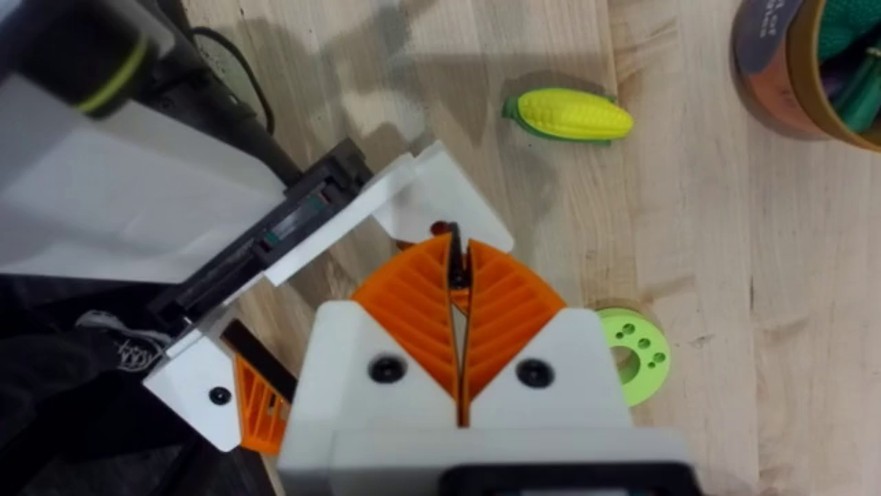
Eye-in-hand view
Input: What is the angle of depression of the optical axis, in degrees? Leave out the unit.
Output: 72
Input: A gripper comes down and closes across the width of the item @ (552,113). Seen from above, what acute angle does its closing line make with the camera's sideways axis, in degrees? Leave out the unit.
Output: 85
